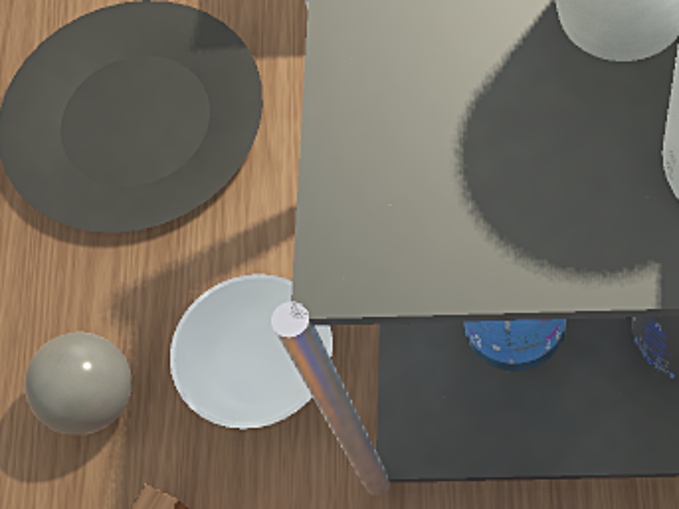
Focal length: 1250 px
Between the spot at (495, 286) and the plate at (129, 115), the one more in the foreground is the spot at (495, 286).
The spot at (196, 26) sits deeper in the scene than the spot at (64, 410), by 0.16m.
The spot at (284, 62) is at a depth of 0.96m.
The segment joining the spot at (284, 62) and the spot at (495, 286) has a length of 0.46m.
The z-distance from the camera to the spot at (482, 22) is 0.60m.
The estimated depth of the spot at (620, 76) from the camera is 0.58m.
